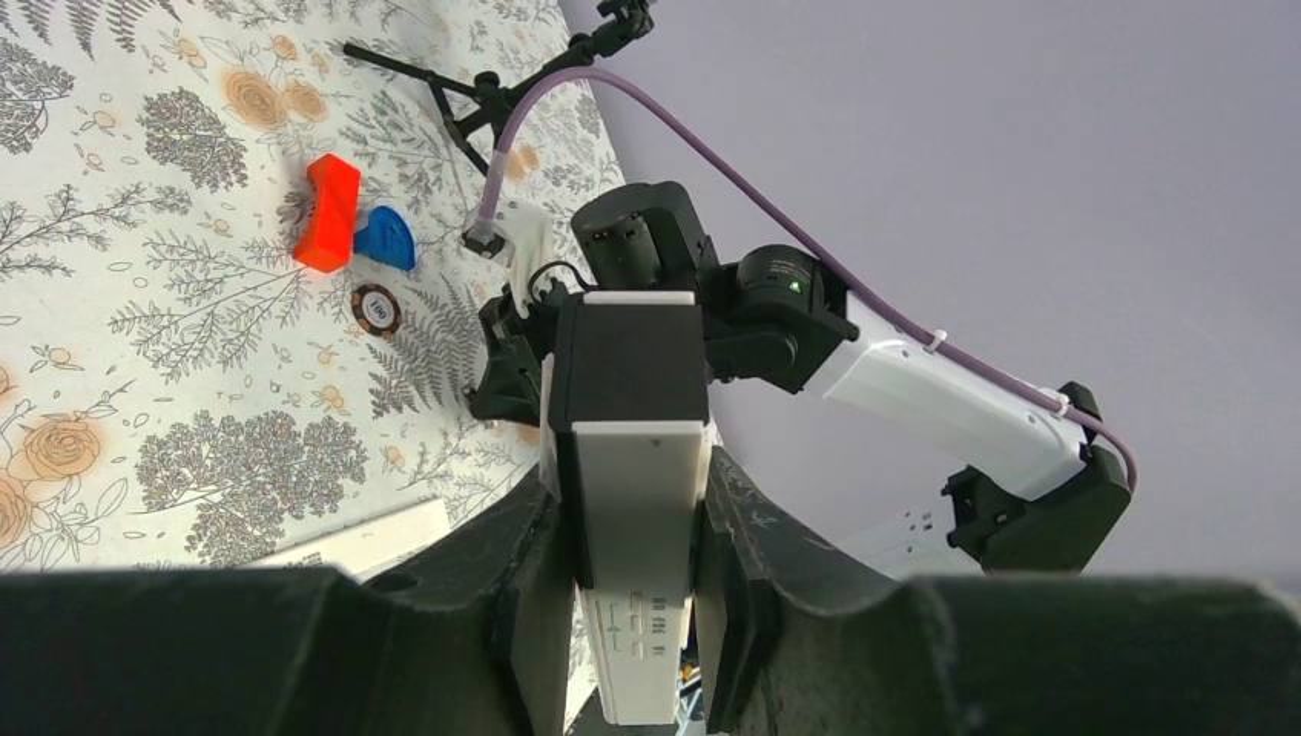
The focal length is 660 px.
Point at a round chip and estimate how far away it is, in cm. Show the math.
Pixel: (376, 310)
Endpoints: (356, 289), (396, 329)
Size in the image = sqrt((396 - 356)^2 + (329 - 289)^2) = 57 px
Actual size: about 3.9 cm
Depth = focal length * actual size / size in the image = 660 * 3.9 / 57 = 45.2 cm
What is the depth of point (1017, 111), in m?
0.705
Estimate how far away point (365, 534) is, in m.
0.421
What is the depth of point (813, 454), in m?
0.931
